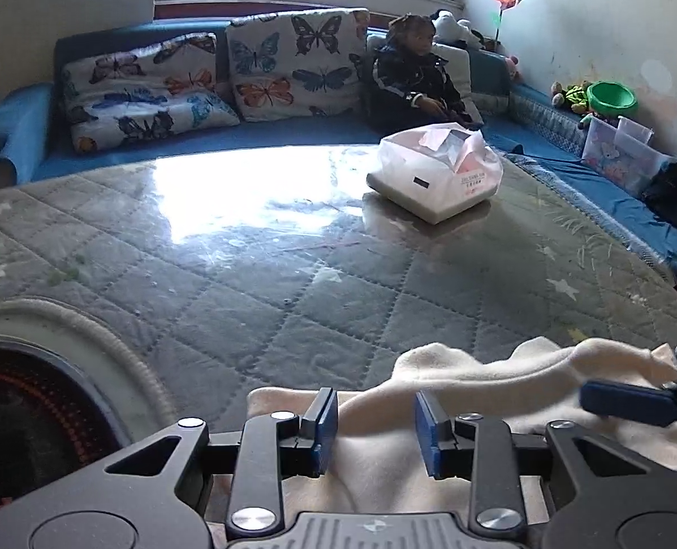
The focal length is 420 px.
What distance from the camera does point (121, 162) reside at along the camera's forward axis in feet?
3.734

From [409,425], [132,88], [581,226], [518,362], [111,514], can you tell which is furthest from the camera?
[132,88]

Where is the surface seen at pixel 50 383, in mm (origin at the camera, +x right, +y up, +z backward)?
(-161, -57, -188)

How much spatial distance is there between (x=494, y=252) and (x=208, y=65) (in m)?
1.512

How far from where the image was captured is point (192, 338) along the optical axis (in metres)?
0.230

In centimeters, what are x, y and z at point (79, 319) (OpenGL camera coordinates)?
(-16.2, -2.6, -22.6)

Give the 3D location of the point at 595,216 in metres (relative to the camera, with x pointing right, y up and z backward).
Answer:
(0.907, 0.222, -1.294)

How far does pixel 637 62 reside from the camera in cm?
155.5

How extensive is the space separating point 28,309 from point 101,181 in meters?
0.181

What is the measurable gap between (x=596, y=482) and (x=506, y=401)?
13.5 cm

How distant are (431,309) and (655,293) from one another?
0.864 ft

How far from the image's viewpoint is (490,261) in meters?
0.335

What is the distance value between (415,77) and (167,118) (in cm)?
101.3

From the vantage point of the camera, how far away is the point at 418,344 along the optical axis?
0.249 meters

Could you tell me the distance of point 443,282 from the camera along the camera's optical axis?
0.303 metres

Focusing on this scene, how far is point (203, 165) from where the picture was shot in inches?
16.01

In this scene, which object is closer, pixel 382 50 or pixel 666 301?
pixel 666 301

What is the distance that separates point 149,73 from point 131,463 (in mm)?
1631

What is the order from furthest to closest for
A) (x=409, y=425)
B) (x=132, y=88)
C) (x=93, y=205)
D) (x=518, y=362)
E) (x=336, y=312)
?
(x=132, y=88)
(x=93, y=205)
(x=336, y=312)
(x=518, y=362)
(x=409, y=425)

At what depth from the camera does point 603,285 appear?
334mm

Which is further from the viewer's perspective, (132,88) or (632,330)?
(132,88)

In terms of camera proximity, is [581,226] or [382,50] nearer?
[581,226]

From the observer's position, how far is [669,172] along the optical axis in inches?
54.61
